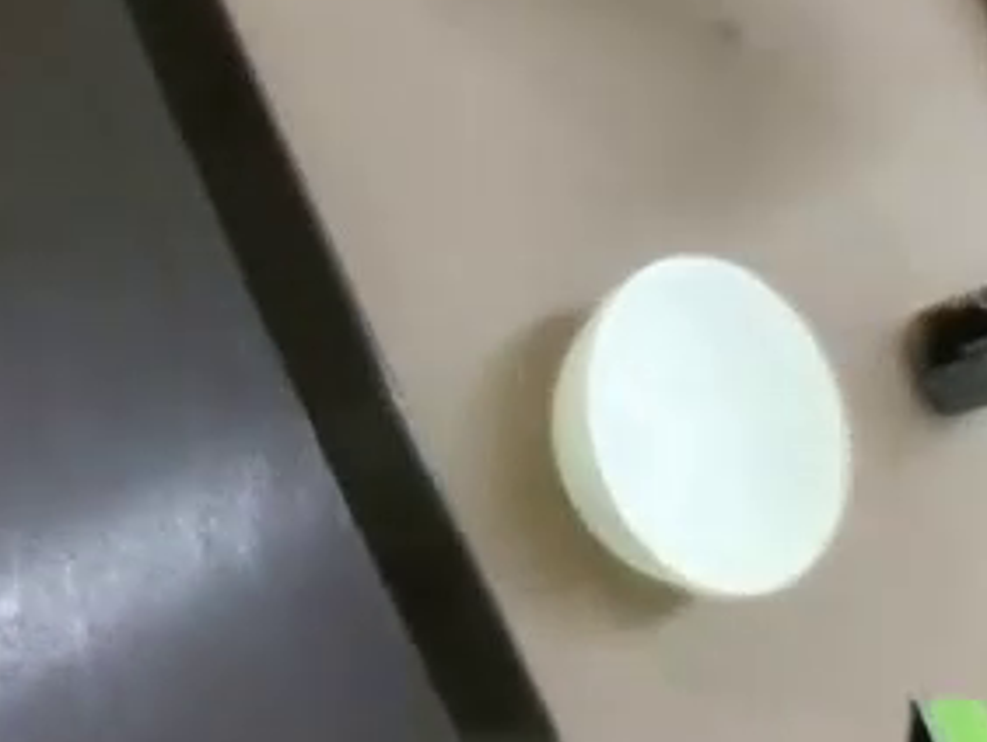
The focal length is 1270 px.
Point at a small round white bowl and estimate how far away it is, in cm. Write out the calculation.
Pixel: (701, 428)
Edges: (701, 257), (701, 593)
Span in pixels = 593 - 257 = 336 px
Physical span ≈ 10.9 cm
Distance from the camera = focal length * physical span / span in pixels = 1270 * 10.9 / 336 = 41.2 cm
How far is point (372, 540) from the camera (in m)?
0.38
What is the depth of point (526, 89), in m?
0.47
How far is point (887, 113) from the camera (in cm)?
56.5
